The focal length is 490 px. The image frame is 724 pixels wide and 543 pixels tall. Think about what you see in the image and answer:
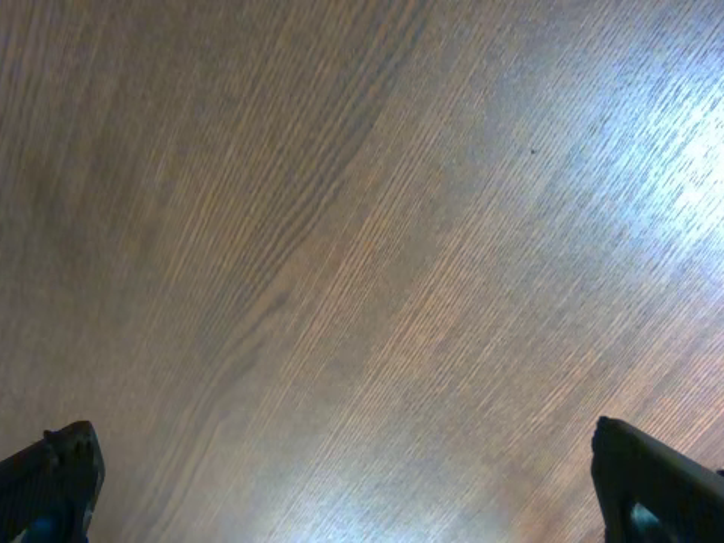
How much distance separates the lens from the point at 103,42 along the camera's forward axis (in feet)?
0.811

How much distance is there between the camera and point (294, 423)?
13.01 inches

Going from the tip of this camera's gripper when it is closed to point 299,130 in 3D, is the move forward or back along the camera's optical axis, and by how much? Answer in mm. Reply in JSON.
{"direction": "forward", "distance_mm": 169}

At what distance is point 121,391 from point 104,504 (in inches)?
4.16

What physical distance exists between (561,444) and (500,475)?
0.048 m

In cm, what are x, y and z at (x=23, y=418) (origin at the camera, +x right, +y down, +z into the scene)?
(-23.8, 10.4, 32.9)

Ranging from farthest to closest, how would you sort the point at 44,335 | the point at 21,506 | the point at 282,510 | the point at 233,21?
the point at 282,510 → the point at 44,335 → the point at 233,21 → the point at 21,506

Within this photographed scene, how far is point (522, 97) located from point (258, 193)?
0.151 m

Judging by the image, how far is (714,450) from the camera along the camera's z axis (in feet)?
1.116

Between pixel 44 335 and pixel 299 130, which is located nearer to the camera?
pixel 299 130

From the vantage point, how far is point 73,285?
0.968 ft

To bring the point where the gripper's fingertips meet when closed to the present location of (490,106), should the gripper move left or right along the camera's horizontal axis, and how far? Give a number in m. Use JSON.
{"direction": "right", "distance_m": 0.073}

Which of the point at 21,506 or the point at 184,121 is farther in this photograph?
the point at 184,121

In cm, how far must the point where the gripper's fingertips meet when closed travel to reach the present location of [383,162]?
20.0

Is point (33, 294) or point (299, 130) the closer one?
point (299, 130)

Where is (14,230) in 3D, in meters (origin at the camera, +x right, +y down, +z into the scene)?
(-0.210, -0.025, 0.282)

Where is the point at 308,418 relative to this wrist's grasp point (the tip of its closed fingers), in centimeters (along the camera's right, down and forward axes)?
(-3.1, 6.5, 23.5)

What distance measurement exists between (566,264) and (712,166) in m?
0.090

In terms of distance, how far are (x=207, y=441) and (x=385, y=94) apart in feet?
0.840

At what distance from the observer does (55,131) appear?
0.861 feet

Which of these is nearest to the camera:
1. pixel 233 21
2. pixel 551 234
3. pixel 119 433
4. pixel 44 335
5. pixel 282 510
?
pixel 233 21

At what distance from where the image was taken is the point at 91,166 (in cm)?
26.9

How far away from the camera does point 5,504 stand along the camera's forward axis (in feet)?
0.228

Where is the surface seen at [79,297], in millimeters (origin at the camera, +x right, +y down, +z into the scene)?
(-178, 17, 298)

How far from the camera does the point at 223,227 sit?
283mm

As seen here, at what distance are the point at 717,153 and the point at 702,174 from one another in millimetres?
12

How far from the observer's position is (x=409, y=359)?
0.314 metres
